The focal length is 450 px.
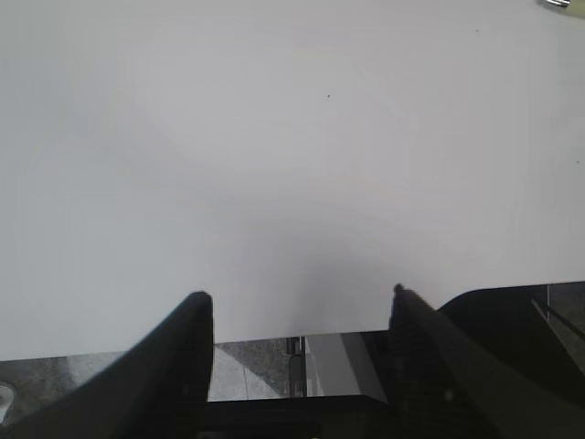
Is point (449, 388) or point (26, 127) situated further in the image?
point (26, 127)

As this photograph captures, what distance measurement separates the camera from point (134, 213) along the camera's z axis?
314 millimetres

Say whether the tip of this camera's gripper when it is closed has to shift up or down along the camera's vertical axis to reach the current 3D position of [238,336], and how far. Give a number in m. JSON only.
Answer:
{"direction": "down", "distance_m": 0.063}

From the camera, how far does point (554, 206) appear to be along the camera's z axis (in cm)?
32.0

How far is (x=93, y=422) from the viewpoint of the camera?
0.064 m

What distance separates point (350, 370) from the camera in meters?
0.679

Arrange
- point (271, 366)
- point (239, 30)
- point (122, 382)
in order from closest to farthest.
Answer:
point (122, 382)
point (239, 30)
point (271, 366)

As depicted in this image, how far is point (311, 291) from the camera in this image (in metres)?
0.322

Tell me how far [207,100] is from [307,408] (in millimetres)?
227

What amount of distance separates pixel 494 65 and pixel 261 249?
0.205 m

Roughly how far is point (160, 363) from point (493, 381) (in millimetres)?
58

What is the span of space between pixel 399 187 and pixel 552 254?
0.120 m

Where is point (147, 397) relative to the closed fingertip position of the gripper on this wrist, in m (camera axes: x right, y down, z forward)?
(-0.026, -0.001, -0.048)

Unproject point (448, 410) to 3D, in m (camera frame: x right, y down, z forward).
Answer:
(0.028, 0.037, 0.081)

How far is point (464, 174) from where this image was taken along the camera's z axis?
1.040ft

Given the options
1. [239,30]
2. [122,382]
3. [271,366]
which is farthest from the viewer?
[271,366]

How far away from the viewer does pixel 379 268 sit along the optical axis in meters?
0.322

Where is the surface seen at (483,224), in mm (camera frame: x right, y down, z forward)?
(135, 14, 321)

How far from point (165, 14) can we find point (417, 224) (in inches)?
8.82

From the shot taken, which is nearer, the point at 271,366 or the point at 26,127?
the point at 26,127

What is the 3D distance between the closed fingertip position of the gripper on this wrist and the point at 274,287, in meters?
0.203

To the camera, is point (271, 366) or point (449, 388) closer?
point (449, 388)

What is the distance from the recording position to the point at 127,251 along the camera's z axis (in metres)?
0.317

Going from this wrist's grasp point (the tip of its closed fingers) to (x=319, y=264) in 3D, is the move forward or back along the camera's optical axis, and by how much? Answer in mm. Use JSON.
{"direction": "forward", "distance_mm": 200}

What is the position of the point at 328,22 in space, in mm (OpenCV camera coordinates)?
(24, -123, 305)

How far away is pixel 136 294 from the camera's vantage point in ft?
1.048

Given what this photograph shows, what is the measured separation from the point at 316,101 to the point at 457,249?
0.144 metres
